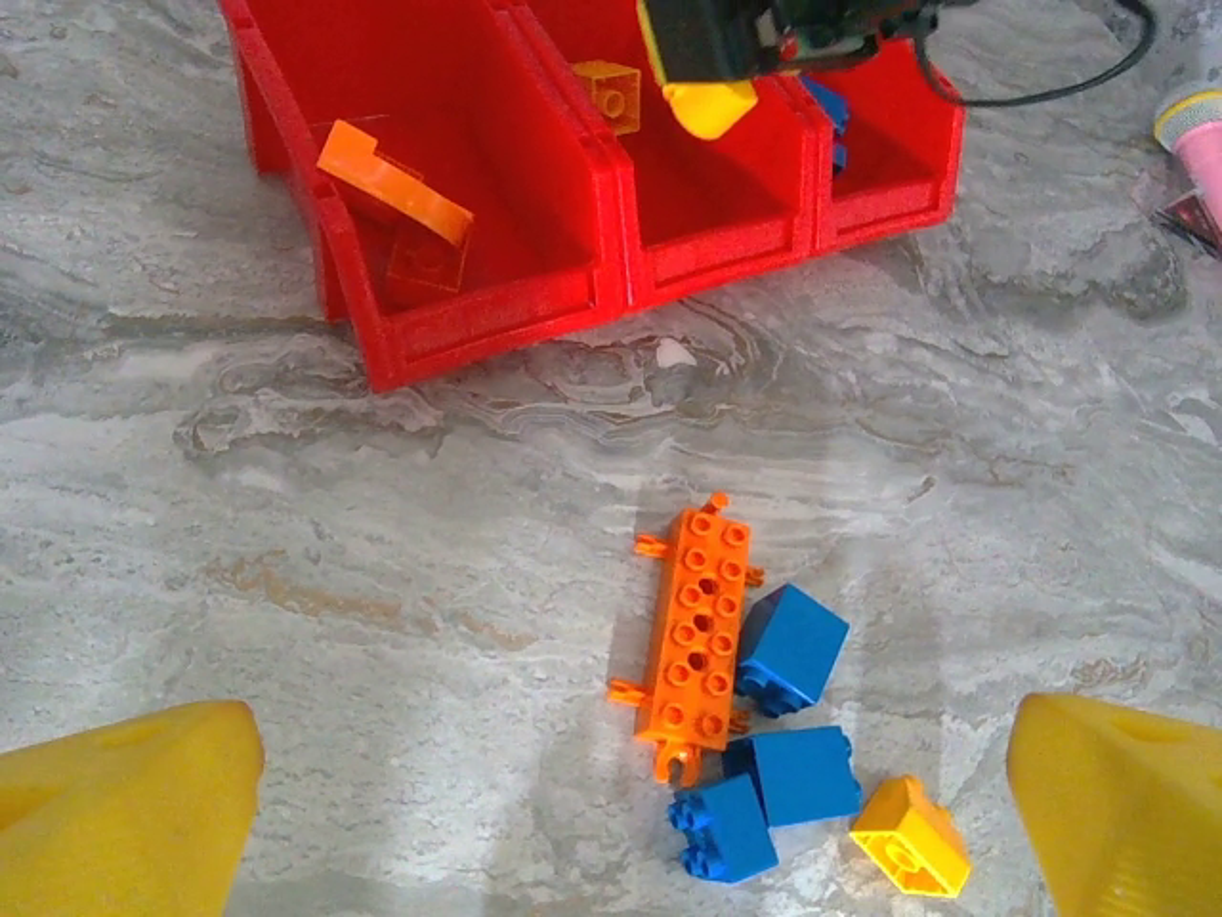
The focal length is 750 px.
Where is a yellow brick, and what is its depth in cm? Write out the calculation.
Location: (911, 835)
Edges: (885, 872), (949, 812)
Apparent span = sqrt((949 - 885)**2 + (872 - 812)**2) = 88 px
Real span ~ 3.5 cm
Depth = focal length * real span / apparent span = 750 * 3.5 / 88 = 29.8 cm
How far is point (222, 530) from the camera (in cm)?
28.3
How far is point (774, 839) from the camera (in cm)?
29.2
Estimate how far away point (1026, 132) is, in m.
0.585
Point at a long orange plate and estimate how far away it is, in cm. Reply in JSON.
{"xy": [699, 642], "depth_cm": 29.9}
